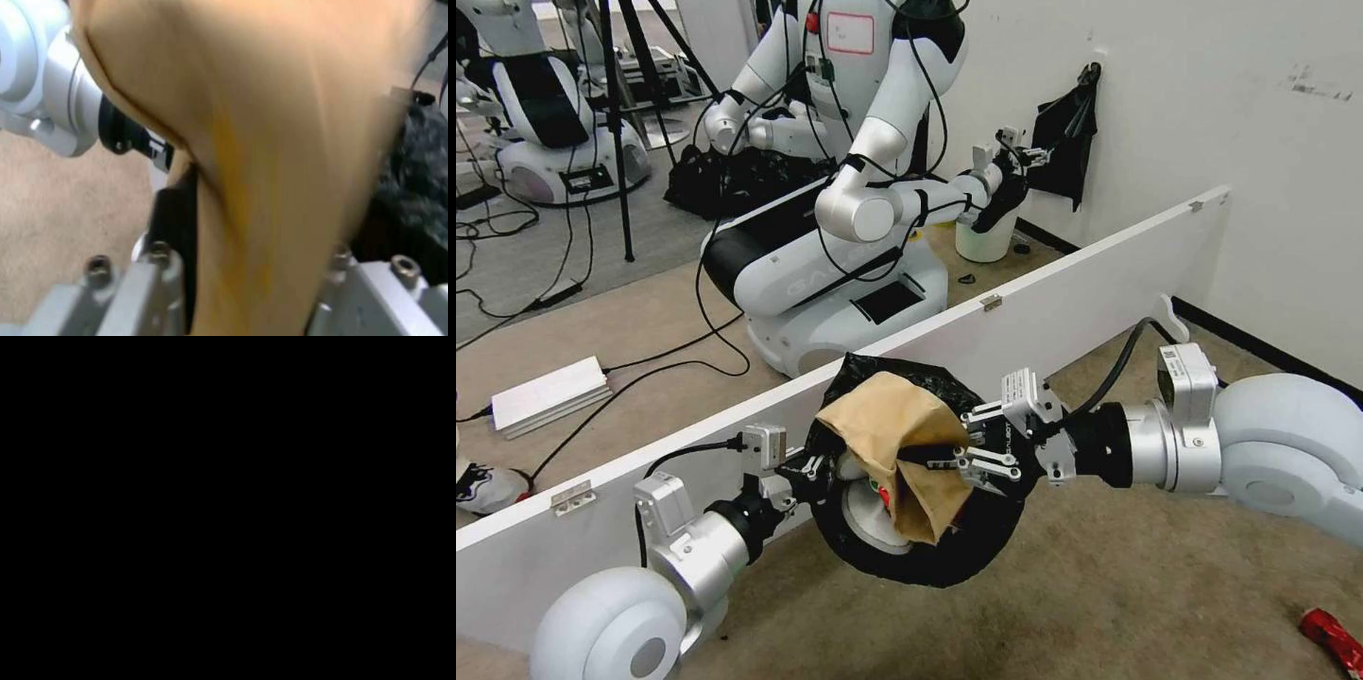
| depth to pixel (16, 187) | 100.6 centimeters |
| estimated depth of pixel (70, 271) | 80.2 centimeters |
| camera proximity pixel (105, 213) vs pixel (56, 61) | Pixel (56, 61) |
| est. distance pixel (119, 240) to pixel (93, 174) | 26.6 centimeters |
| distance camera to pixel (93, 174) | 103.5 centimeters |
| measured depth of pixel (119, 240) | 86.4 centimeters |
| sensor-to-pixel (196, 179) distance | 11.3 centimeters |
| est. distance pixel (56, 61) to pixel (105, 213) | 71.1 centimeters |
